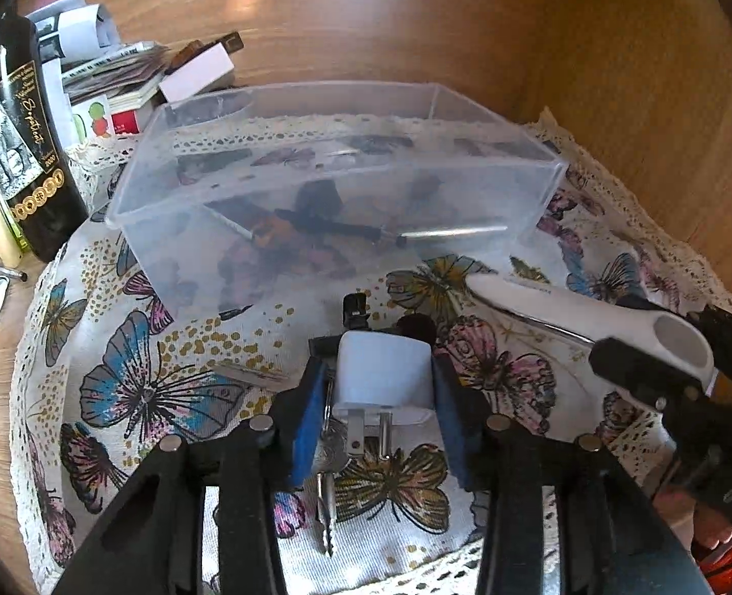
Operator: Do you see a white plug adapter anywhere?
Robot: yes
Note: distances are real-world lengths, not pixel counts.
Operator: So how far is the spot at (375,155) from the spot at (599,71)?
Robot: about 33.6 centimetres
